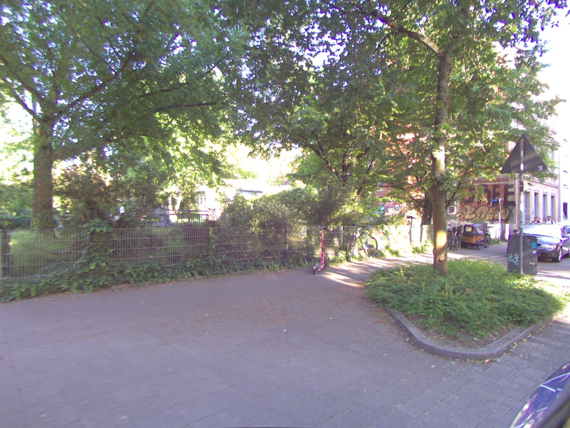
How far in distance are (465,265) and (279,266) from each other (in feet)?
14.6

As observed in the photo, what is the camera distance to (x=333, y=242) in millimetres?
13227

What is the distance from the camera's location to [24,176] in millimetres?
6604

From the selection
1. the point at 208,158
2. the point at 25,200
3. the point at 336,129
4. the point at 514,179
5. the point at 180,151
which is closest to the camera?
the point at 336,129

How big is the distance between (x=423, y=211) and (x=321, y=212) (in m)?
10.2

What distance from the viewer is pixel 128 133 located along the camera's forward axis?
10.8 meters

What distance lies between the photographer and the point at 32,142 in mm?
10839

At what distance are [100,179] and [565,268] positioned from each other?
554 inches

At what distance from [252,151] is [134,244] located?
10963mm

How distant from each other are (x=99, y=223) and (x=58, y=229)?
1.80 metres

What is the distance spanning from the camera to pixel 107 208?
7.88m

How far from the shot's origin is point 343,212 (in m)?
13.8

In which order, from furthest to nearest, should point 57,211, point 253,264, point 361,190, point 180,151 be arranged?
point 180,151 > point 361,190 > point 253,264 > point 57,211

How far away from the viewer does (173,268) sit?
26.0ft

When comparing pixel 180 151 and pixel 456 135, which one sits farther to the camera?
pixel 180 151

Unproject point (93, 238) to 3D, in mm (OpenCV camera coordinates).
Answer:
(-3704, 462, 6680)

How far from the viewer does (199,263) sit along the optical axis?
323 inches

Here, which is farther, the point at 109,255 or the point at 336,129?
the point at 109,255

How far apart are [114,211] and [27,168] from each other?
74.3 inches

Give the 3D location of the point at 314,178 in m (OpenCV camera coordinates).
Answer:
(1.24, -1.43, 14.83)

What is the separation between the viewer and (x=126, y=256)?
7.90m

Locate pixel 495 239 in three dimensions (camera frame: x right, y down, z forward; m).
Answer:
(11.93, 1.36, 20.74)

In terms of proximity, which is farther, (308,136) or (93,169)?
(308,136)
